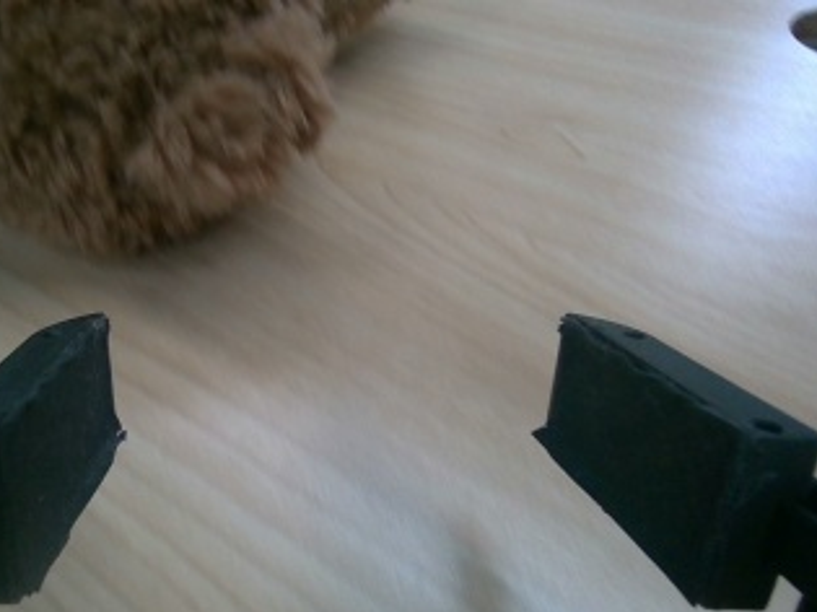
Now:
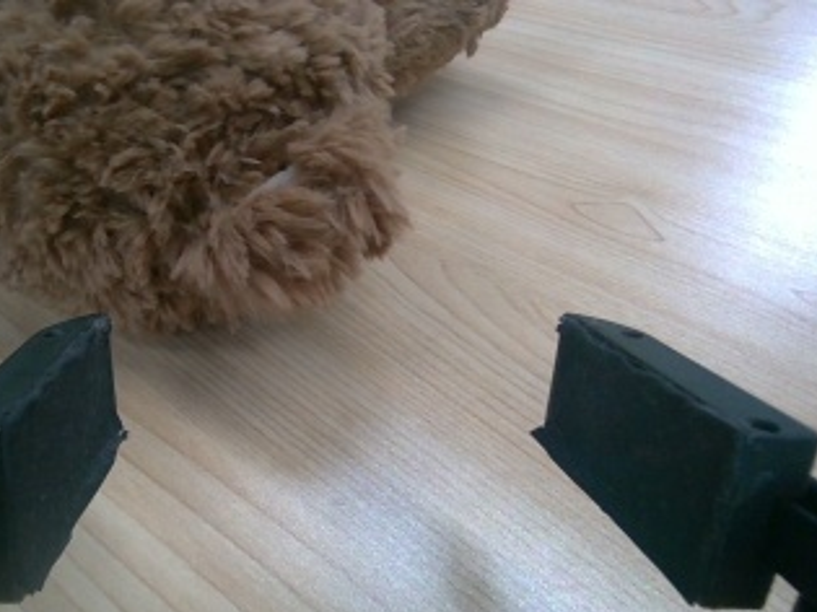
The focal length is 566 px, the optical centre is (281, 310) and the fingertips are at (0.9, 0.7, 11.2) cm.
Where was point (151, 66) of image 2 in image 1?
out of view
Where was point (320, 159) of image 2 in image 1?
[251, 54]
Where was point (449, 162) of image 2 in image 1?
[393, 100]
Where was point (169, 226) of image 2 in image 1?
[121, 127]
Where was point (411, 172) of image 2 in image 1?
[356, 110]
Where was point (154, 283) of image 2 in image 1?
[112, 189]
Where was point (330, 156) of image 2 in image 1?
[261, 52]
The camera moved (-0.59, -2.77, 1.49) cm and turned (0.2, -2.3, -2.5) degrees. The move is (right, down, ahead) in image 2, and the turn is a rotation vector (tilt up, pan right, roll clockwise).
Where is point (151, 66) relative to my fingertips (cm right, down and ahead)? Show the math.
In image 1: out of view, so can't triangulate
Depth ~ 12.6 cm
Right of the camera = (x - centre x) * depth / focal length = (151 - 281) * 12.6 / 566 = -2.9 cm
Down from the camera = (y - centre y) * depth / focal length = (66 - 310) * 12.6 / 566 = -5.4 cm
From the fingertips = (right, down, depth) - fingertips = (-2.9, -5.4, 12.6) - (0.9, 0.7, 11.2) = (-3.8, -6.1, 1.4) cm
Between the fingers? no
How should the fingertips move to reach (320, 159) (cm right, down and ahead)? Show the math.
In image 1: (251, 54)
Lens distortion: small
Without the rotation = (251, 54) rotated by (-0.2, 2.3, 2.5) degrees = (285, 56)
Parallax in y = 56 - 159 = -103 px
Pixels from centre = 56 - 310 = -254 px
Depth = (focal length * move down - pixels from centre * move ahead) / parallax = (566 * (-2.77) - (-254) * 1.49) / (-103) = (-1567.82 - (-378.46)) / (-103) = -1189.36 / (-103) = 11.5 cm
Right of the camera = (x - centre x) * depth / focal length = (320 - 281) * 11.5 / 566 = 0.8 cm
Down from the camera = (y - centre y) * depth / focal length = (159 - 310) * 11.5 / 566 = -3.1 cm
From the fingertips = (right, down, depth) - fingertips = (0.8, -3.1, 11.5) - (0.9, 0.7, 11.2) = (-0.1, -3.8, 0.3) cm
Between the fingers? no
